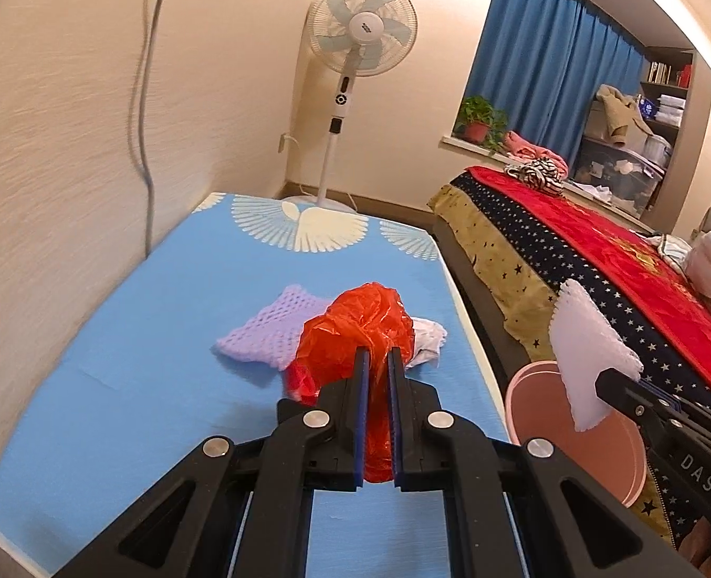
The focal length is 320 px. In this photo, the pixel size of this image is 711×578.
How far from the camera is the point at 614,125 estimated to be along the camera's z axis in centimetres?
152.2

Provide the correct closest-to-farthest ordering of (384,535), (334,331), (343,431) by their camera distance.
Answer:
(343,431)
(334,331)
(384,535)

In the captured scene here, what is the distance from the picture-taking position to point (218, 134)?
0.56 m

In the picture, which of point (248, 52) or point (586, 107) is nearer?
point (248, 52)

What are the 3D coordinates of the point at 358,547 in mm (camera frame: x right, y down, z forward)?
(-2, 182, 175)

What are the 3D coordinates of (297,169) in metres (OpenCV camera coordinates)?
(-0.302, -0.603, 1.554)

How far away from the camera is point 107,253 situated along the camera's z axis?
0.986ft

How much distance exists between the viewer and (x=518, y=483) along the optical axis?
0.06m

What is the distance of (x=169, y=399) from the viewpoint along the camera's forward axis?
9.46 inches

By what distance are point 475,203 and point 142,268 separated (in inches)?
37.26

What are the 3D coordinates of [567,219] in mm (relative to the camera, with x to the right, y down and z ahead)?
(536, -174, 683)

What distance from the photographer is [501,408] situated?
12.40 inches

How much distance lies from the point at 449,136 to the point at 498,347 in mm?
1218

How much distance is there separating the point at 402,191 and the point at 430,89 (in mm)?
564

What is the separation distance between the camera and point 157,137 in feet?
1.13

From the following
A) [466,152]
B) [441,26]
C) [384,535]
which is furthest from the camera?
[466,152]

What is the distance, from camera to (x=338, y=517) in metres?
0.19

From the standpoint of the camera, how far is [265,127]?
922mm

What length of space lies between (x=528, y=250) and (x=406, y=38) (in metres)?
0.99

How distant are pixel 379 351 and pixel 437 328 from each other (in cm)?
25.8

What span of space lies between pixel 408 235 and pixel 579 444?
19.36 inches

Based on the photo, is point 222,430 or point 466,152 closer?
point 222,430

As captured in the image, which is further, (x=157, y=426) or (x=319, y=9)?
(x=319, y=9)
